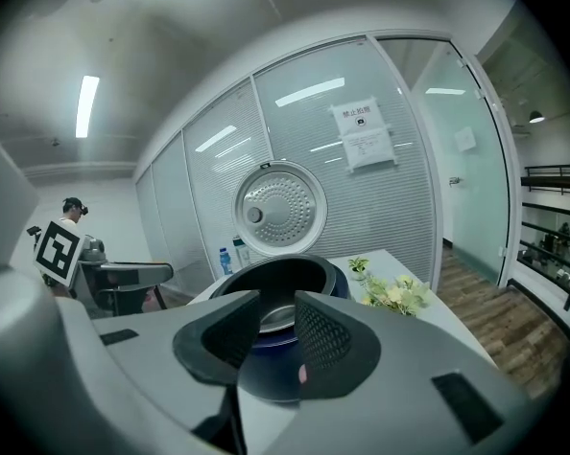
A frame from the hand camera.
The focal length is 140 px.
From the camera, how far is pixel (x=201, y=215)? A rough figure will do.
It's 1501 millimeters away.
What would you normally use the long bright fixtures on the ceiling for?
They are used to light up the room.
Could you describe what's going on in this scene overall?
A gripper is reaching toward a dark, round pot-like appliance on a white table, with a small plant and pale yellow flowers beside it. Behind the table is a glass partition with horizontal stripes and some paper notices stuck to it. On the left, someone wearing a headset stands near a piece of equipment and a black-and-white square marker.
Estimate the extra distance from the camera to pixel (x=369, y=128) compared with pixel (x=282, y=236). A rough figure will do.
Depth difference is 365 millimeters.
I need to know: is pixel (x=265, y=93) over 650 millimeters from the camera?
yes
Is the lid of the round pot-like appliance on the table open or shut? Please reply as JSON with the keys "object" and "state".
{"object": "lid of the pot-like appliance", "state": "open"}
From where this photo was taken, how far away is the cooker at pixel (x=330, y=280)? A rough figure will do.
About 230 millimeters from the camera.
